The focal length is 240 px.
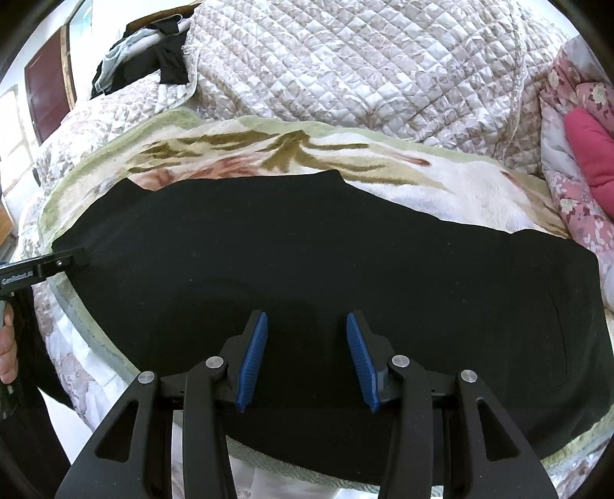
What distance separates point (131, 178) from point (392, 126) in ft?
1.575

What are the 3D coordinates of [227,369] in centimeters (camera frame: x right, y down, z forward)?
(-2.8, 4.0, 7.4)

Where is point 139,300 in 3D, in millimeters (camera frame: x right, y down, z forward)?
(-120, 31, 138)

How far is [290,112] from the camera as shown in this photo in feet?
1.481

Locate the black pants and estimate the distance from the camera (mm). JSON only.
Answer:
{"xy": [307, 250], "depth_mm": 166}

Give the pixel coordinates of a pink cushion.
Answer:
[591, 150]

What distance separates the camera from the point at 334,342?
119 mm

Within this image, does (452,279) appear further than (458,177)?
No

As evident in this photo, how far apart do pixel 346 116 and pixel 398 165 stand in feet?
0.753

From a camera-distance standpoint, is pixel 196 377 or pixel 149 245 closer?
pixel 196 377

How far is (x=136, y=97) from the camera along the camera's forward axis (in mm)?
364

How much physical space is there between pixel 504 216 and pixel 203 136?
18.88 inches

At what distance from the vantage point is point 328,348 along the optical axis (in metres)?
0.117

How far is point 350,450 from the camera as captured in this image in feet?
0.264

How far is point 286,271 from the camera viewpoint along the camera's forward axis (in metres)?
0.154

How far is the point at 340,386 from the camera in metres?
0.103

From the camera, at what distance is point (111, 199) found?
24.5 centimetres

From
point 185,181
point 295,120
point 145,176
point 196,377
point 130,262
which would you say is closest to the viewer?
point 196,377

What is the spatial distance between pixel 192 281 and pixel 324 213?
0.377ft
